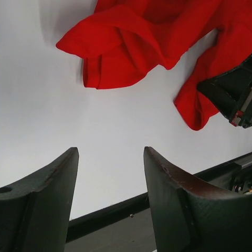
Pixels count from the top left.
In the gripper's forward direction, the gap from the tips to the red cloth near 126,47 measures 0.11 metres.
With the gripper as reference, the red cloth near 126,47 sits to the right.
